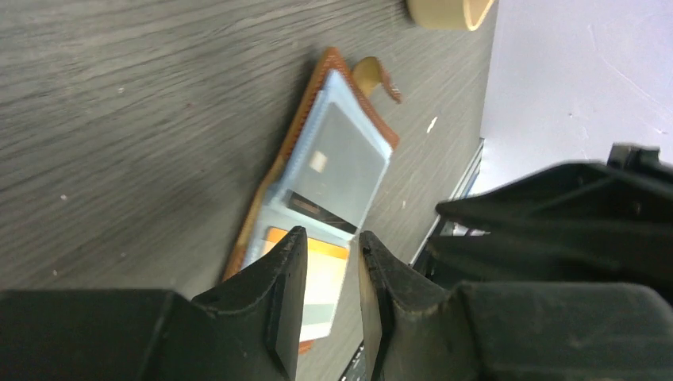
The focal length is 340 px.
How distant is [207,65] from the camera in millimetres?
117

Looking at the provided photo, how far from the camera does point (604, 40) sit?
0.48 metres

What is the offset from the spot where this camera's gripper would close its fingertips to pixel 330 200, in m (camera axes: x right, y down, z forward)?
(-0.001, -0.014, 0.035)

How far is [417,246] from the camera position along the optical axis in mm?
424

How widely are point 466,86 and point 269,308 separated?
1.469 ft

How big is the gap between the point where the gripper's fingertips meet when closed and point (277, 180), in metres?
0.03

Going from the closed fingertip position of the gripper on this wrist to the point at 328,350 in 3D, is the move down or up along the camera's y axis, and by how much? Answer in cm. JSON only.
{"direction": "down", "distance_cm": 10.3}

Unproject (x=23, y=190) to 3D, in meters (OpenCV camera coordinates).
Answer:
(-0.076, 0.000, 0.083)

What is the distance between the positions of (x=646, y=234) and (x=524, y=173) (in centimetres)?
59.5

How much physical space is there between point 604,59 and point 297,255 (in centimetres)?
60.1

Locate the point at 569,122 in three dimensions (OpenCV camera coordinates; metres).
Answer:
(0.389, -0.117, 0.566)

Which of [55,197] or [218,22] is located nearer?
[55,197]

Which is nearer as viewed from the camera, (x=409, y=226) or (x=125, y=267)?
(x=125, y=267)

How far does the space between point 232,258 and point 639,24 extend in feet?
2.00

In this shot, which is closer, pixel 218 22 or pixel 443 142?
pixel 218 22

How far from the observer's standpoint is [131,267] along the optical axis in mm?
110

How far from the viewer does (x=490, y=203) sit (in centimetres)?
17.0

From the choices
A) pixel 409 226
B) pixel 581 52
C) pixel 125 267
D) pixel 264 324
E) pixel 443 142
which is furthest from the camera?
pixel 581 52

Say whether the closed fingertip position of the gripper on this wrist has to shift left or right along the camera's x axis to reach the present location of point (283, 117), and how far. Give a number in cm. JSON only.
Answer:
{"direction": "left", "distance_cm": 2.2}

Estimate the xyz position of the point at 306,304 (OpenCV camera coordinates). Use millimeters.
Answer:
(-16, 62, 191)

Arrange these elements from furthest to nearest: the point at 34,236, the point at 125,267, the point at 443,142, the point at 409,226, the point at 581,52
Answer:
the point at 581,52, the point at 443,142, the point at 409,226, the point at 125,267, the point at 34,236

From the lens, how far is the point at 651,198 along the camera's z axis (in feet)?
0.45

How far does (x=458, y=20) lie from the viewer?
22.1 centimetres

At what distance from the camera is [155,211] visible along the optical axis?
11.4cm

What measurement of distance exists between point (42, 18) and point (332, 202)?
0.13 metres

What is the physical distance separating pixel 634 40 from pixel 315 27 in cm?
54.0

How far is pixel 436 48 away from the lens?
31.3 cm
